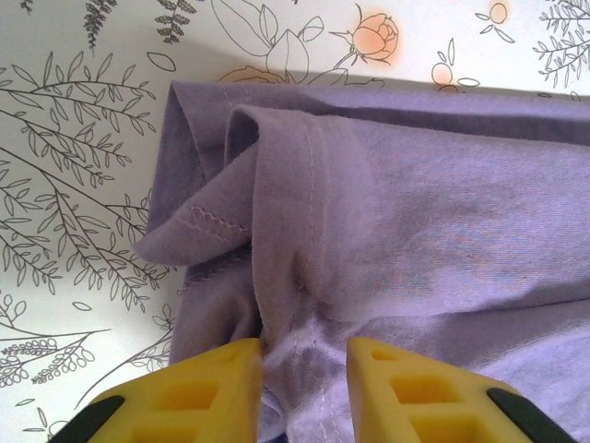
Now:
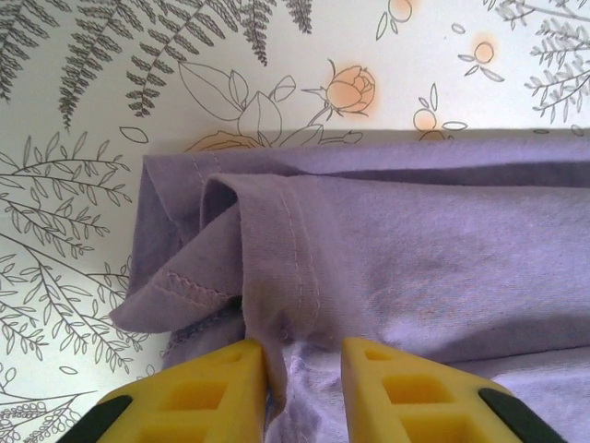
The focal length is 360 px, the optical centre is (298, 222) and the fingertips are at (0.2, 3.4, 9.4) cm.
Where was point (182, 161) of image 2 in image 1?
[211, 88]
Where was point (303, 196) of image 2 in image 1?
[331, 135]
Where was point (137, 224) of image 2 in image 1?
[160, 156]
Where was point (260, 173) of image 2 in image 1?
[287, 108]
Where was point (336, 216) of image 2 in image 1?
[369, 159]
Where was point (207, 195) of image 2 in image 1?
[232, 128]
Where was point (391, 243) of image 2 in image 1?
[425, 188]
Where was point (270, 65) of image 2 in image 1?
[300, 3]
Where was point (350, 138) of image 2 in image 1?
[373, 85]
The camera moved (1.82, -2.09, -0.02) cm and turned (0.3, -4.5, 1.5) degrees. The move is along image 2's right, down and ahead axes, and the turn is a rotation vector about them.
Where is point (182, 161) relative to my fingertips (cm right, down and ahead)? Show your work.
In image 1: (211, 88)
Lens distortion: small
Without the rotation = (211, 88) rotated by (-0.3, 4.5, -1.5) degrees = (237, 94)
Shift in y = 94 - 161 = -67 px
Pixels from centre = 94 - 222 = -128 px
Depth = (focal length * move down - pixels from centre * move ahead) / shift = (360 * (-2.09) - (-128) * (-0.02)) / (-67) = (-752.4 - 2.56) / (-67) = -754.96 / (-67) = 11.3 cm
Right of the camera = (x - centre x) * depth / focal length = (182 - 298) * 11.3 / 360 = -3.6 cm
Down from the camera = (y - centre y) * depth / focal length = (161 - 222) * 11.3 / 360 = -1.9 cm
Offset = (right, down, depth) - fingertips = (-3.6, -1.9, 11.3) - (0.2, 3.4, 9.4) = (-3.8, -5.3, 1.9) cm
Between the fingers? no
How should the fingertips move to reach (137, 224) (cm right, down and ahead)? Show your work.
In image 1: (160, 156)
Lens distortion: small
Without the rotation = (160, 156) rotated by (-0.3, 4.5, -1.5) degrees = (190, 163)
Shift in y = 163 - 224 = -61 px
Pixels from centre = 163 - 222 = -59 px
Depth = (focal length * move down - pixels from centre * move ahead) / shift = (360 * (-2.09) - (-59) * (-0.02)) / (-61) = (-752.4 - 1.18) / (-61) = -753.58 / (-61) = 12.4 cm
Right of the camera = (x - centre x) * depth / focal length = (137 - 298) * 12.4 / 360 = -5.5 cm
Down from the camera = (y - centre y) * depth / focal length = (224 - 222) * 12.4 / 360 = 0.1 cm
Offset = (right, down, depth) - fingertips = (-5.5, 0.1, 12.4) - (0.2, 3.4, 9.4) = (-5.7, -3.3, 3.0) cm
Between the fingers? no
